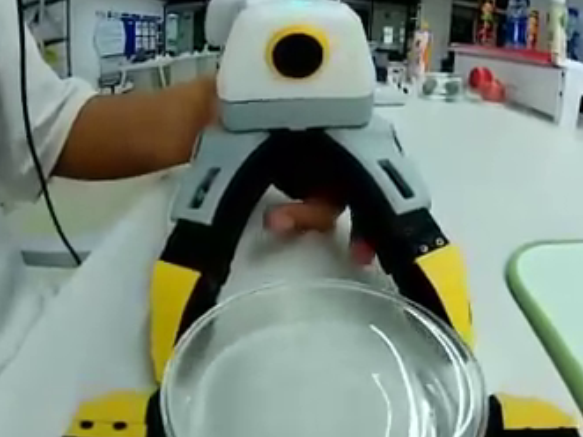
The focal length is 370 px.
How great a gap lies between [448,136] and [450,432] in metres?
0.47

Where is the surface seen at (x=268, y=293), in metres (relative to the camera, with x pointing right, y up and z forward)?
(-0.009, -0.030, 0.147)

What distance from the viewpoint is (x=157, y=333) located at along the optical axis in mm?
128

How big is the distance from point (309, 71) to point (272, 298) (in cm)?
9.9

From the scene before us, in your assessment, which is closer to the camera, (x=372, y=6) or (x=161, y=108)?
(x=161, y=108)

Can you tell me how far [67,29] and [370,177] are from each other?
5305mm

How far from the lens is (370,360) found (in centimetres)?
12.9

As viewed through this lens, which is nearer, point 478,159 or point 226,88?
point 226,88

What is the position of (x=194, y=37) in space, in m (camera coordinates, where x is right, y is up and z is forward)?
(-1.905, 3.407, 6.313)

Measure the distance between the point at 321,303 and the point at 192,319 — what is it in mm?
52

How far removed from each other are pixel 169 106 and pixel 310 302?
23.1cm

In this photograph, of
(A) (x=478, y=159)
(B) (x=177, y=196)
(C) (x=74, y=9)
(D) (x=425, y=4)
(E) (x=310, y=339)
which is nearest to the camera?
(E) (x=310, y=339)

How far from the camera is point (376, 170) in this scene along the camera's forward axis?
0.17 metres

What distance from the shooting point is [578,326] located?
0.436 feet

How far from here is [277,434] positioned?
0.10 meters

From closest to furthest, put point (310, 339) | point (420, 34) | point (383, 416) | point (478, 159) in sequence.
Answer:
point (383, 416) < point (310, 339) < point (478, 159) < point (420, 34)

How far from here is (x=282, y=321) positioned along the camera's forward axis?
0.15 metres

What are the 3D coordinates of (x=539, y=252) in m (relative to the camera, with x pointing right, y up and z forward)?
(0.155, -0.022, 0.195)

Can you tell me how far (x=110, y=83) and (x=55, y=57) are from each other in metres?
2.11

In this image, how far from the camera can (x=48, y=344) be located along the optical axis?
0.14 m

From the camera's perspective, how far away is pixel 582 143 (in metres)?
0.54

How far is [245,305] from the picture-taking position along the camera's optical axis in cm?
14.2

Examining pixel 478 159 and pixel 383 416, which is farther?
pixel 478 159
